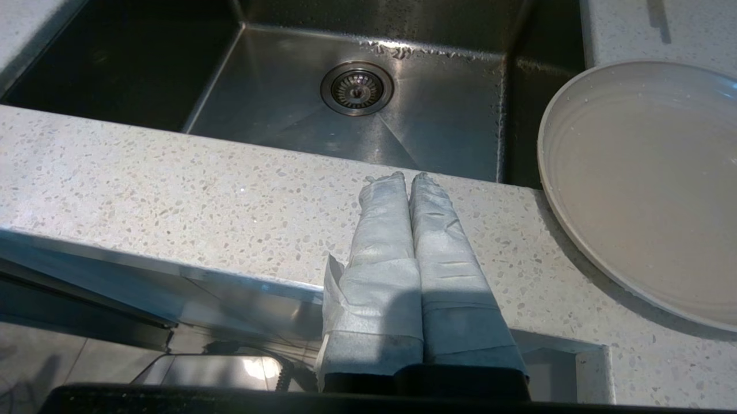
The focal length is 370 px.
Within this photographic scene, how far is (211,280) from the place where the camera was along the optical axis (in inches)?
9.68

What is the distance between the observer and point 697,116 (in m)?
0.263

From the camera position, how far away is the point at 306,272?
9.09 inches

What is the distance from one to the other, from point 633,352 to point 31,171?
1.355 ft

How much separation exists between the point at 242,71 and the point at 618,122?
0.553 meters

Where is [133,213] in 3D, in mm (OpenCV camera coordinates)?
(-161, 3, 253)

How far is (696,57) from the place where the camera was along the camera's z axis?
0.308 meters

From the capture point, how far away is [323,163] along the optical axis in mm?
268

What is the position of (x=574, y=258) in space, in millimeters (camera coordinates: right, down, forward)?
(129, 31, 230)

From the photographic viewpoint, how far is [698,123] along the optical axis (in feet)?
0.856

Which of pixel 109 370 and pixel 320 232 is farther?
pixel 109 370

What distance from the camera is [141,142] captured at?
27.8cm

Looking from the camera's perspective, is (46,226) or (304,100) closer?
(46,226)

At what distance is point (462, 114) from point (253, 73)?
0.348 m

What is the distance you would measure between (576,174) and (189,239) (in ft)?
0.852

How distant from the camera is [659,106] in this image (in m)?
0.267

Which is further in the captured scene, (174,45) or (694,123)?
(174,45)

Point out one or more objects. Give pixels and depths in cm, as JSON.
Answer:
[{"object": "plate", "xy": [644, 189], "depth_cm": 24.4}]
